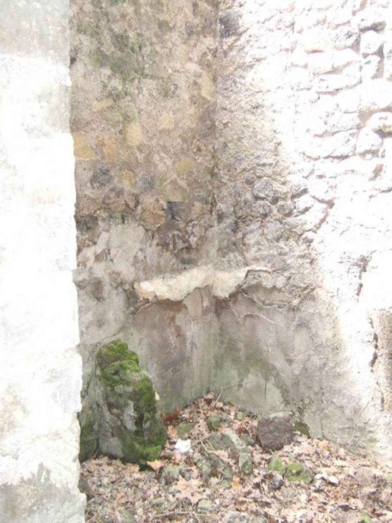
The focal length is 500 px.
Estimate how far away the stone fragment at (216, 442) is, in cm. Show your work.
Opposite edges: (216, 433), (216, 450)
Real size ≈ 10.5 cm
Size in pixels = 450 - 433 = 17 px
Distance from the camera = focal length · real size / size in pixels = 500 · 10.5 / 17 = 308.8 cm
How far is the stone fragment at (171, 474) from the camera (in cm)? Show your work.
Opposite edges: (170, 465), (170, 484)
Real size ≈ 10.5 cm
Size in pixels = 484 - 465 = 19 px
Distance from the camera = focal length · real size / size in pixels = 500 · 10.5 / 19 = 276.3 cm
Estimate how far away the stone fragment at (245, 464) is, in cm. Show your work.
Opposite edges: (245, 452), (245, 474)
Real size ≈ 12.6 cm
Size in pixels = 474 - 452 = 22 px
Distance from the camera = focal length · real size / size in pixels = 500 · 12.6 / 22 = 286.4 cm
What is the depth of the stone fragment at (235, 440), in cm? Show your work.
Opposite edges: (223, 429), (242, 452)
Real size ≈ 17.9 cm
Size in pixels = √((242 - 223)² + (452 - 429)²) = 30 px
Distance from the camera = focal length · real size / size in pixels = 500 · 17.9 / 30 = 298.3 cm
